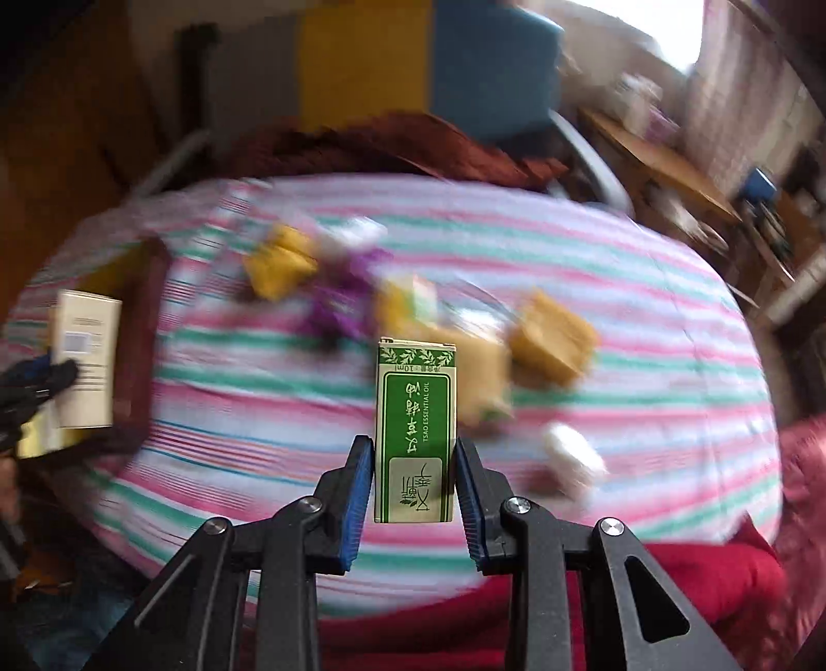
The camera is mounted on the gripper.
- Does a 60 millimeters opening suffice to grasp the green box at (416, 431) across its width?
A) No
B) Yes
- B) Yes
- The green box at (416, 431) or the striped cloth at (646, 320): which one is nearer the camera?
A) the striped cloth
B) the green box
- B) the green box
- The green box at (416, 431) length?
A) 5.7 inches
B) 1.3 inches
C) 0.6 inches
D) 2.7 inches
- D) 2.7 inches
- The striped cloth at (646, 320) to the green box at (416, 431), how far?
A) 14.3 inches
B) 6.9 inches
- A) 14.3 inches
